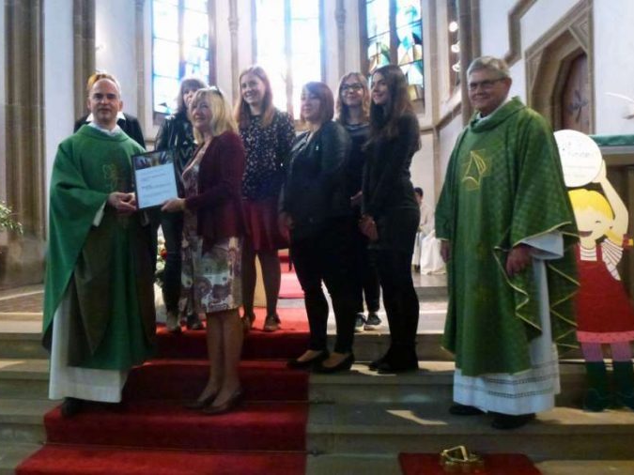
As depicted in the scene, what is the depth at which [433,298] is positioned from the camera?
17.6ft

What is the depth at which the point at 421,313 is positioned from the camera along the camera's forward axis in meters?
4.32

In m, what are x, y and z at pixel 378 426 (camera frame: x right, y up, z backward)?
(0.27, -0.85, -2.68)

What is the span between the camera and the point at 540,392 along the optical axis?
2558 mm

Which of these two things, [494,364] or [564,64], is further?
[564,64]

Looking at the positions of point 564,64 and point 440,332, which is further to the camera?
point 564,64

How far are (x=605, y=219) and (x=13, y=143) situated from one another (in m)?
6.93

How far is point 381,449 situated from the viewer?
8.75 feet

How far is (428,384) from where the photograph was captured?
2962 millimetres

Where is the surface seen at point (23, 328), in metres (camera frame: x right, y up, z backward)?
(-1.81, -0.56, -3.66)

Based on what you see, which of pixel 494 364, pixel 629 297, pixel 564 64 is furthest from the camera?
pixel 564 64

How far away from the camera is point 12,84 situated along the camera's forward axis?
732 cm

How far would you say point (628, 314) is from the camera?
2.80m

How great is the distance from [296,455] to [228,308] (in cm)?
72

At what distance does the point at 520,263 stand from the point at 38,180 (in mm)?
6701

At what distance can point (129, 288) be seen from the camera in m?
2.89

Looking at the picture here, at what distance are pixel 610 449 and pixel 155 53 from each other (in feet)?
39.7

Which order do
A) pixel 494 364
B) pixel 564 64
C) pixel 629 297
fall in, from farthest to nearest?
pixel 564 64 → pixel 629 297 → pixel 494 364

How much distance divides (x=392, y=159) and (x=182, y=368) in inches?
59.9

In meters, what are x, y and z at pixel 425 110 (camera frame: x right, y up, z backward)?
(2.14, 2.53, -11.86)

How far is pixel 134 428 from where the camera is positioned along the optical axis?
277cm

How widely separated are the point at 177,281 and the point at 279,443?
110 centimetres
